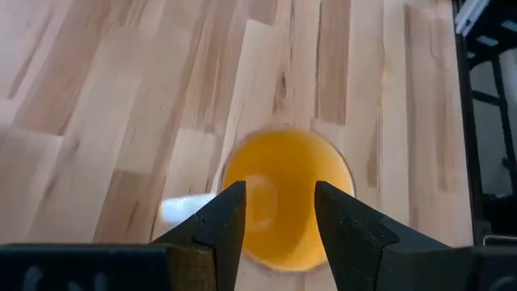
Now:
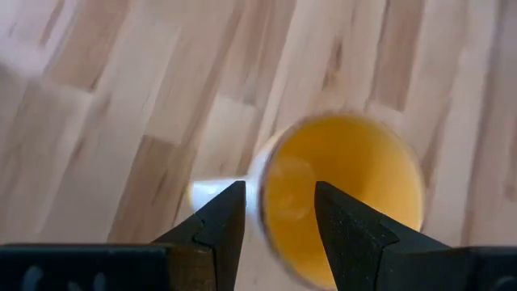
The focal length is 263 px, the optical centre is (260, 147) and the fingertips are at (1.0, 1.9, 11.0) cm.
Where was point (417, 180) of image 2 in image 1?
[352, 186]
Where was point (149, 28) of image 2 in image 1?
[113, 78]
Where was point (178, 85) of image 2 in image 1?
[143, 124]
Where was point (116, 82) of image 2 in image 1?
[84, 126]
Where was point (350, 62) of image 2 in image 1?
[293, 90]
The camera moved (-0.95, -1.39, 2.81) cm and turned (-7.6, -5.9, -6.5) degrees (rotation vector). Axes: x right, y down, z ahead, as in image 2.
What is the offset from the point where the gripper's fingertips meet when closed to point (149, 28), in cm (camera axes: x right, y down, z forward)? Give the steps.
Same point in image 1: (113, 78)
Lens distortion: small
Without the rotation = (113, 78) rotated by (7.6, 5.9, 6.5) degrees = (151, 29)
Parallax in x = 151 - 149 = 2 px, too small to triangulate
Estimated depth ≈ 21.3 cm
Right of the camera ≈ -9.1 cm
Down from the camera ≈ -9.8 cm
From the fingertips = (right, down, depth) - fingertips = (-9.1, -9.8, 21.3) - (1.0, 1.9, 11.0) = (-10.1, -11.7, 10.3) cm
Between the fingers? no
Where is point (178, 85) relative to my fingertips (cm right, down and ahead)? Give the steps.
Same point in image 1: (143, 124)
Lens distortion: small
Without the rotation = (143, 124) rotated by (7.6, 5.9, 6.5) degrees = (177, 78)
Parallax in y = 78 - 85 = -7 px, too small to triangulate
Estimated depth ≈ 21.4 cm
Right of the camera = (x - centre x) * depth / focal length = (178 - 260) * 21.4 / 263 = -6.7 cm
Down from the camera = (y - centre y) * depth / focal length = (85 - 147) * 21.4 / 263 = -5.0 cm
From the fingertips = (right, down, depth) - fingertips = (-6.7, -5.0, 21.4) - (1.0, 1.9, 11.0) = (-7.7, -6.9, 10.4) cm
Between the fingers? no
